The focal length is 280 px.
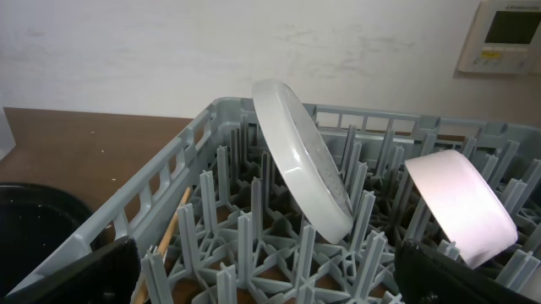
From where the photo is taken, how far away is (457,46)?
1.728 ft

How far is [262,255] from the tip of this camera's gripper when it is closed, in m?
0.211

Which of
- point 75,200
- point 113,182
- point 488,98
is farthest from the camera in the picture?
point 488,98

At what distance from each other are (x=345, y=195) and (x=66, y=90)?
26.29 inches

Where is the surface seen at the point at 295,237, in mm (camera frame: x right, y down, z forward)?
(31, 97, 309)

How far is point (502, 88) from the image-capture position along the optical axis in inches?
22.00

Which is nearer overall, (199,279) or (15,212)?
(199,279)

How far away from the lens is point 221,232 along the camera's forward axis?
0.313 metres

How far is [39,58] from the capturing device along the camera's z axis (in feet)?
1.954

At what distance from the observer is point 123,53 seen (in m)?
0.577

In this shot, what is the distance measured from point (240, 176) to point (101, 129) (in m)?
0.359

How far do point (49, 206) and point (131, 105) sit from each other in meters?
0.338

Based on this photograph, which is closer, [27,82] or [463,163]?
[463,163]

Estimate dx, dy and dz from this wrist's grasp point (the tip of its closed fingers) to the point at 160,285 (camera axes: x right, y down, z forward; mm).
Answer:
(-78, 62, 102)

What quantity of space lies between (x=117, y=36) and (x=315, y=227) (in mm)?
572

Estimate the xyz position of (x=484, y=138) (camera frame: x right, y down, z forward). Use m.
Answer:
(0.342, -0.020, 0.429)

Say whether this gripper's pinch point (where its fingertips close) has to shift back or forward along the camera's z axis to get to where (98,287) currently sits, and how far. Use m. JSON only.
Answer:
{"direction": "back", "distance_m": 0.022}

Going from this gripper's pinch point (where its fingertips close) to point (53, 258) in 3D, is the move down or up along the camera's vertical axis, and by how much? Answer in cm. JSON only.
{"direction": "down", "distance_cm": 3.5}

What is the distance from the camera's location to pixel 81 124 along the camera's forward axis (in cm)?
59.2

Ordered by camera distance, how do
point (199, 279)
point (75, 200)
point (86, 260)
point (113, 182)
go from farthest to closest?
point (113, 182) → point (75, 200) → point (199, 279) → point (86, 260)

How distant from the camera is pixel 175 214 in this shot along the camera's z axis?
0.987ft

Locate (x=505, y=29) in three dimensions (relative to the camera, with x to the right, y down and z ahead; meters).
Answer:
(0.438, -0.224, 0.500)

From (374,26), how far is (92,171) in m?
0.564

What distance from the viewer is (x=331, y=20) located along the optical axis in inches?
20.47

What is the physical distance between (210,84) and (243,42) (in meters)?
0.116

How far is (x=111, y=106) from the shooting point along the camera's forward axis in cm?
64.0

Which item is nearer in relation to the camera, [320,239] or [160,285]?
[160,285]
